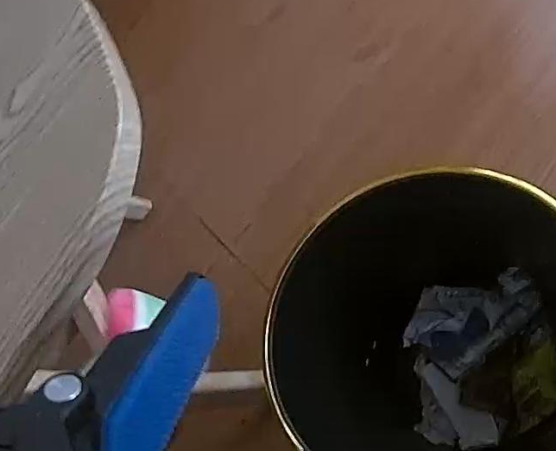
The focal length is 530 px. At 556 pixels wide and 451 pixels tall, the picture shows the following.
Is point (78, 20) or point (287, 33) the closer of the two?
point (78, 20)

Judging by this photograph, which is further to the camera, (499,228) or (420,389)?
(420,389)

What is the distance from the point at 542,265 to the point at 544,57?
0.360 metres

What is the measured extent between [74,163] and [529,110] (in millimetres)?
563

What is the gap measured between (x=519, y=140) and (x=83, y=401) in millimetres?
638

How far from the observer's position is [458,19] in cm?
71.1

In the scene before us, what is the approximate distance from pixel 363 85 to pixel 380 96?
0.114ft

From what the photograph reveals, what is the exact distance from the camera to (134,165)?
264 millimetres

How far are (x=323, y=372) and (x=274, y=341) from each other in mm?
80

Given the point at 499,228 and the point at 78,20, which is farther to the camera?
the point at 499,228

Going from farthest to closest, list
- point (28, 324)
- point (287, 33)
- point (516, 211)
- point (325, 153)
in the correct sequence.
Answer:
point (287, 33) → point (325, 153) → point (516, 211) → point (28, 324)

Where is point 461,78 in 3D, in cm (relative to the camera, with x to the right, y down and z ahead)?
(25.0, -20.1, 67.6)

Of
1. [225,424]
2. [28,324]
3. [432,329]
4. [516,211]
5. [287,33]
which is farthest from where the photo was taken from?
[287,33]

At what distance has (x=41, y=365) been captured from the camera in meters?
0.256

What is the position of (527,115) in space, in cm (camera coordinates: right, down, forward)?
(31.7, -13.7, 61.1)

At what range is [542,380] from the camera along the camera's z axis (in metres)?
0.429

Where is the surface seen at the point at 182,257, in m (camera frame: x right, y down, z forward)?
(-0.146, 0.050, 0.799)

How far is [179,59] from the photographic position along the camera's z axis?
0.971 m

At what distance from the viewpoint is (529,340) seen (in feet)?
1.514

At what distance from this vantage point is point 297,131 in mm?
776

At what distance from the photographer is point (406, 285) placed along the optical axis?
531 millimetres

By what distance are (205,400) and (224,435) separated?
0.155 m

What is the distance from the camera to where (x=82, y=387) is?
0.270 feet
